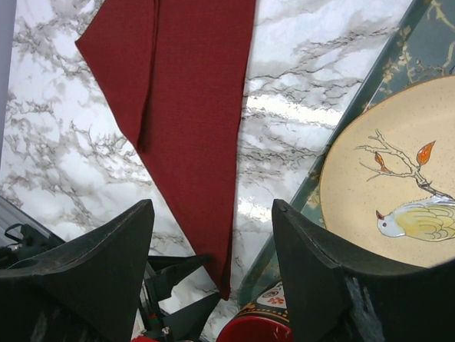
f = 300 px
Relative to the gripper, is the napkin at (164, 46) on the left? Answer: Yes
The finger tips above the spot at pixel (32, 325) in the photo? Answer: Yes.
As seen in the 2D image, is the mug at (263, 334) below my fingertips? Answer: Yes.
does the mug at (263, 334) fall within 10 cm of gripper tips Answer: No
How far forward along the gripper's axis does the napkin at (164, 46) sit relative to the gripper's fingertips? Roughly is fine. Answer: I'd say 31 cm.
